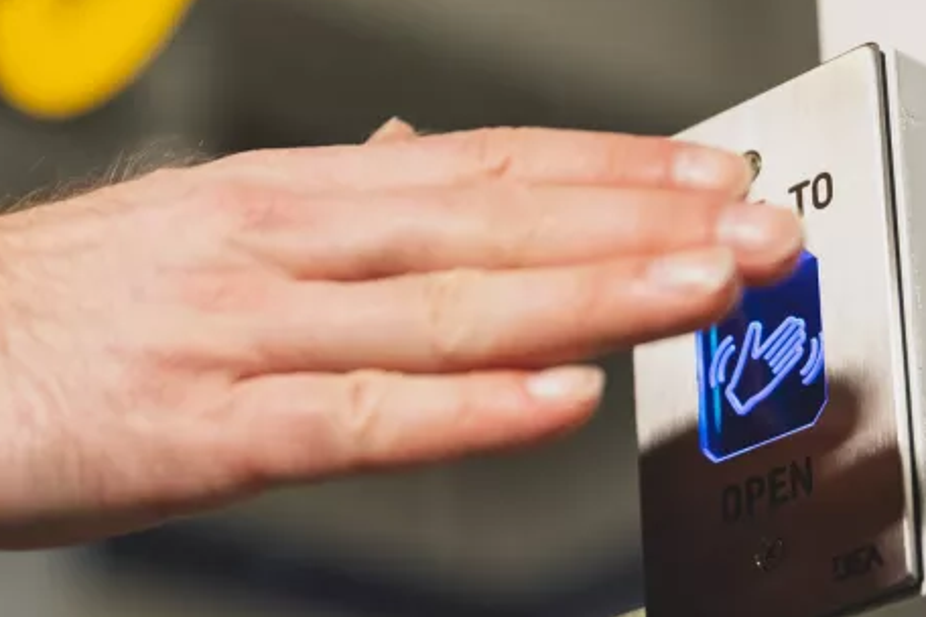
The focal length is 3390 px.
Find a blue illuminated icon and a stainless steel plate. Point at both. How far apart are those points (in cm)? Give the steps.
Blue illuminated icon: at (762, 366), depth ≈ 65.2 cm
Stainless steel plate: at (819, 473), depth ≈ 63.3 cm
Offset across the image ≈ 2.2 cm
Depth offset = 65.2 − 63.3 = 1.9 cm
Total distance = √(offset across the image² + depth offset²) = √(2.2² + 1.9²) = 2.9 cm
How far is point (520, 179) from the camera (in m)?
0.62
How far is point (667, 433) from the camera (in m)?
0.67
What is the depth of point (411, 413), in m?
0.60
